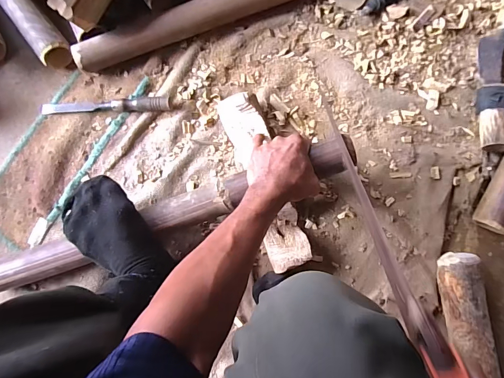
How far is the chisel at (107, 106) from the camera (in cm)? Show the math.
Endpoints: (41, 108), (172, 105)
Actual size ≈ 24.2 cm
Size in the image = √((172 − 41)² + (108 − 105)²) = 131 px
Focal length ≈ 340 px
Distance from the camera = focal length × actual size / size in the image = 340 × 24.2 / 131 = 62.8 cm
